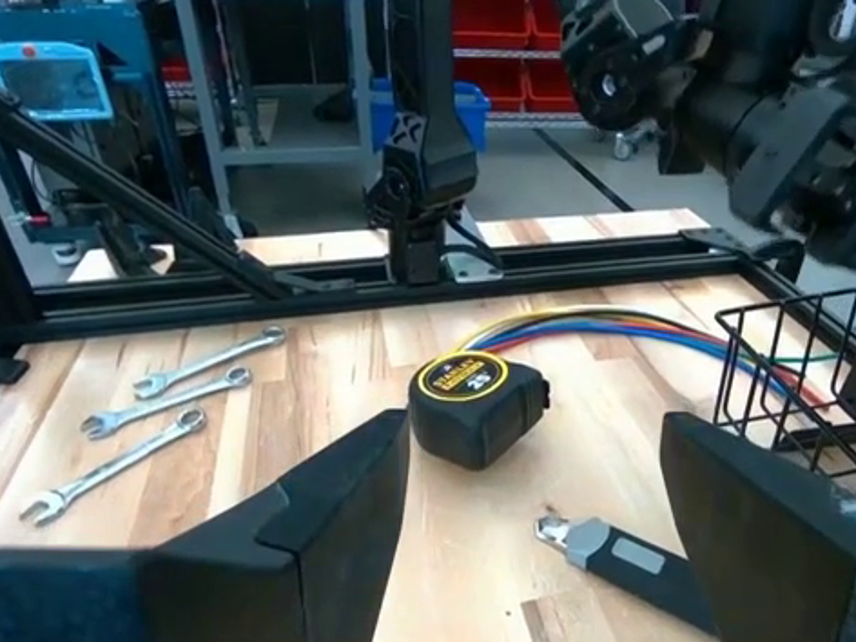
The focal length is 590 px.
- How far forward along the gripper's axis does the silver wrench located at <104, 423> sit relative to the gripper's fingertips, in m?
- Approx. 0.283 m.
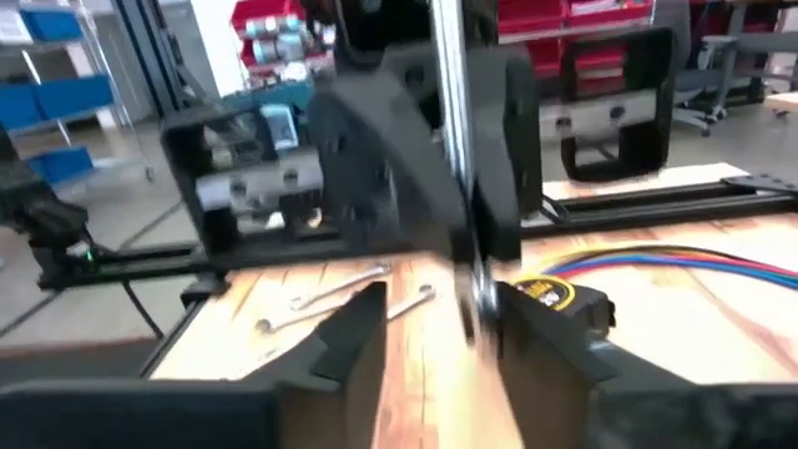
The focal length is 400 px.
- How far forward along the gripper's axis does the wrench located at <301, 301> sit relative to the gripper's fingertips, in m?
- Approx. 0.300 m.
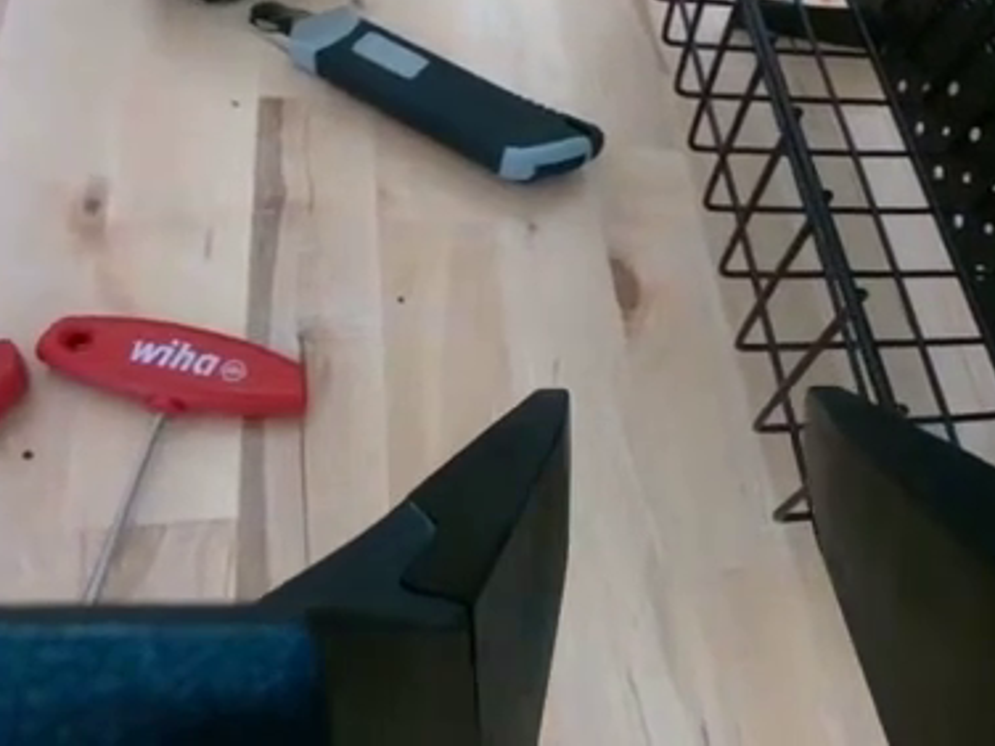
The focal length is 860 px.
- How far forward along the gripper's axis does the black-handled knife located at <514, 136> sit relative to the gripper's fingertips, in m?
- Approx. 0.232 m.
